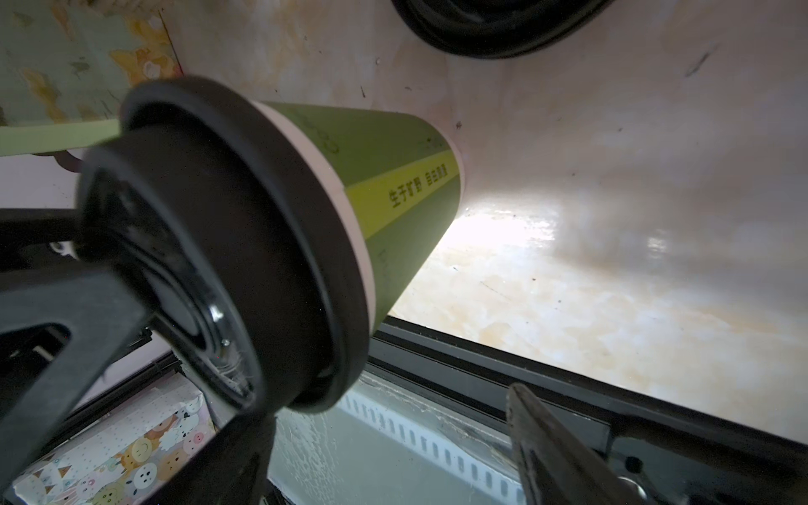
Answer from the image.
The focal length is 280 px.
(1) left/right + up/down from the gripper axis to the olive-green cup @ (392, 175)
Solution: left: 0.1 centimetres and up: 6.8 centimetres
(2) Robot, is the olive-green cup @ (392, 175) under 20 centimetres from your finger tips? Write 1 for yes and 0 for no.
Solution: 1
